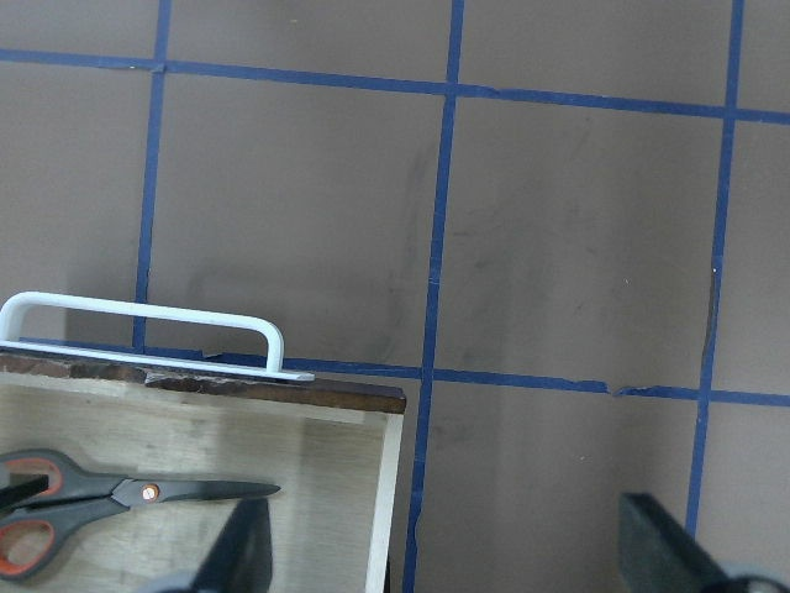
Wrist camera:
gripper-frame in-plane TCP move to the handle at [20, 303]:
Left by 0.235 meters / up by 0.038 meters
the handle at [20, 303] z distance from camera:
0.335 meters
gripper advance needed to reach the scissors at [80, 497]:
0.191 meters
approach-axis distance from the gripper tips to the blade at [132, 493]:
0.194 meters
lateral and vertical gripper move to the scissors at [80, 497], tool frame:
Left by 0.212 meters / down by 0.085 meters
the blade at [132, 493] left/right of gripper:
Left
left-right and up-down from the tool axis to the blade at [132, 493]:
Left by 0.180 meters / down by 0.084 meters
